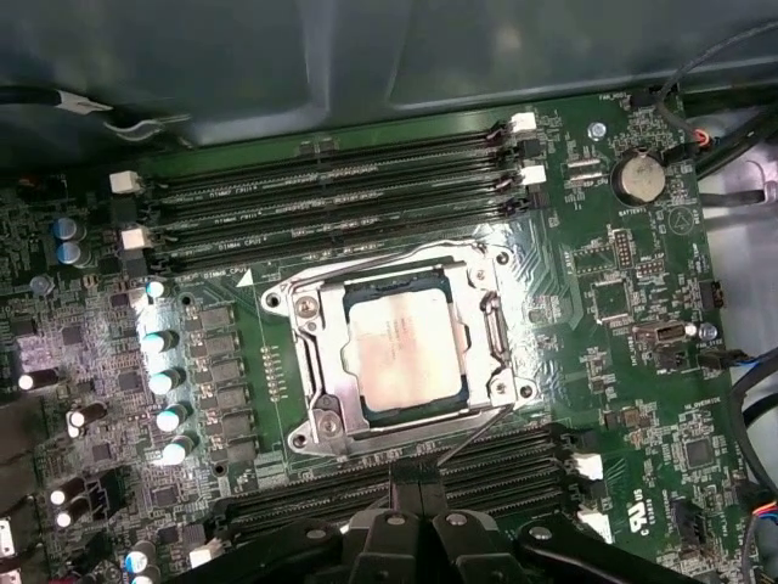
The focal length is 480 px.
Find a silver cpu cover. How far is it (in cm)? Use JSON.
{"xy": [384, 347], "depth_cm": 18.5}
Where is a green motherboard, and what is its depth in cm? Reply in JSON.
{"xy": [568, 195], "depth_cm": 20.4}
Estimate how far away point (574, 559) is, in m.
0.093
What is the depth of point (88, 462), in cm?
17.9
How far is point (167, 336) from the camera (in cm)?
18.1
